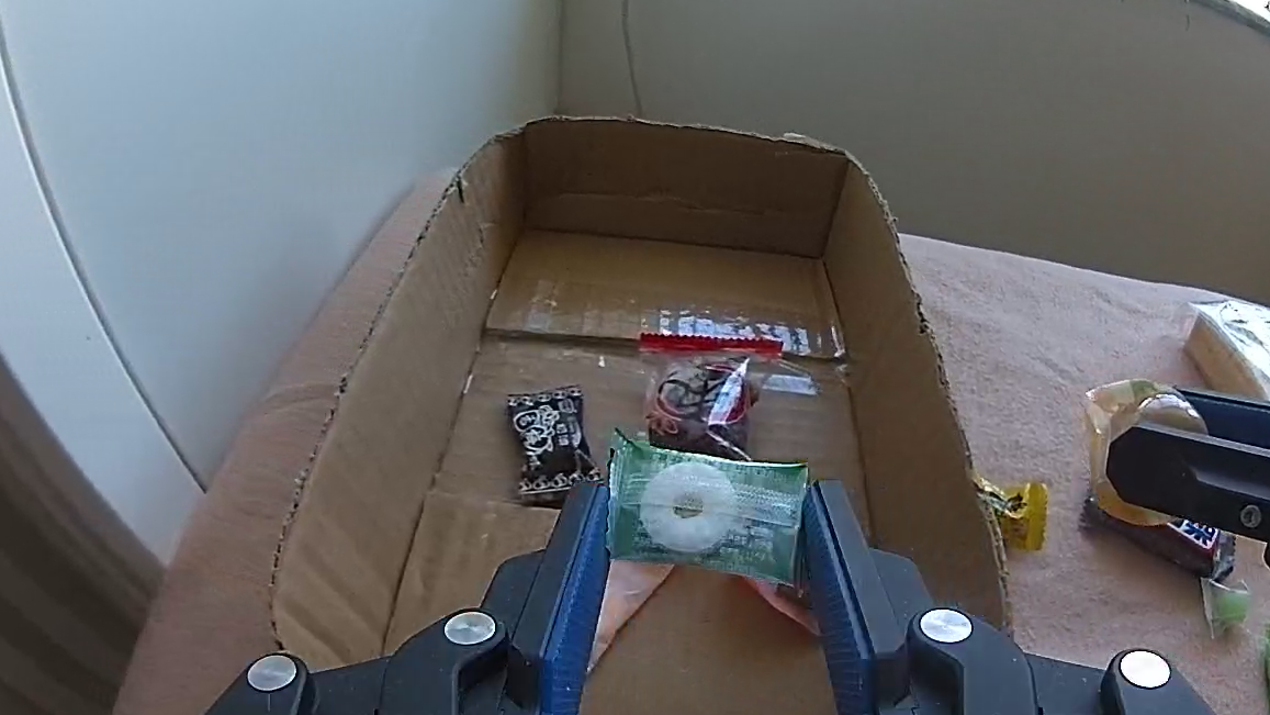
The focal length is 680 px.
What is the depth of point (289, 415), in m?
0.231
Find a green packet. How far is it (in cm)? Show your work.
Pixel: (729, 515)
Endpoints: (698, 566), (714, 457)
Apparent size = sqrt((714 - 698)**2 + (566 - 457)**2) = 110 px
True size ~ 2.1 cm
Distance = focal length * true size / apparent size = 680 * 2.1 / 110 = 13.0 cm
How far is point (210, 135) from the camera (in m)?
0.189
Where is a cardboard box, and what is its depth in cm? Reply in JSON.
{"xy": [576, 237], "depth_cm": 33.2}
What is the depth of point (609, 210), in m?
0.331
